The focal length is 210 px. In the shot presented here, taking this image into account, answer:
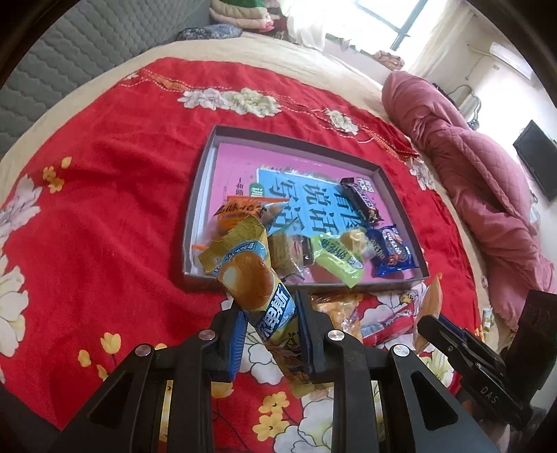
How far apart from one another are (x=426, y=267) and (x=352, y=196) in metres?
0.15

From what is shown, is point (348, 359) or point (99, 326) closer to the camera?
point (348, 359)

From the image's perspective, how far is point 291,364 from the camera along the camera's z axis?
0.338ft

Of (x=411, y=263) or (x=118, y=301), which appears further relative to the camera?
(x=411, y=263)

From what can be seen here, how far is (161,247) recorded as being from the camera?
0.607 feet

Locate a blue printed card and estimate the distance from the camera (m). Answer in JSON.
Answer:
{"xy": [306, 202], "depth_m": 0.274}

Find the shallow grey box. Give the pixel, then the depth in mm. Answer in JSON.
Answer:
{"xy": [195, 208], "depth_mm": 201}

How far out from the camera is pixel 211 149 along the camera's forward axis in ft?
0.87

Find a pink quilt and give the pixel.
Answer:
(487, 180)

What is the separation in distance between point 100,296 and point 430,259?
1.540 ft

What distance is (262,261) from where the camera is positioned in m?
0.10

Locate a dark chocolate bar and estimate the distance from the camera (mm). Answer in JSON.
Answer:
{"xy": [360, 200], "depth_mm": 294}

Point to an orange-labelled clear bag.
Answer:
[241,213]

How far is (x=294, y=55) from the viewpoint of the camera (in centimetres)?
82.7

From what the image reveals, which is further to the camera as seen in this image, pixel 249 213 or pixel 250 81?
pixel 250 81

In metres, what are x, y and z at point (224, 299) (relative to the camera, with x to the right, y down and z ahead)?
(-0.043, 0.052, 0.176)

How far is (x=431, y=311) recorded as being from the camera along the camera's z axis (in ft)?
0.47

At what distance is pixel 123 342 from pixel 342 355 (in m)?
0.16

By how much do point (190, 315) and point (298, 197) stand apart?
0.630 feet

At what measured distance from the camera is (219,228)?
186mm

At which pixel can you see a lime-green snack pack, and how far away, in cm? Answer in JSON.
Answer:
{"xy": [340, 260], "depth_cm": 21.3}

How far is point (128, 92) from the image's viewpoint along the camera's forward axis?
28.4cm

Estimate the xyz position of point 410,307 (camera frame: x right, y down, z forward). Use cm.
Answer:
(17.8, 8.9, 22.8)
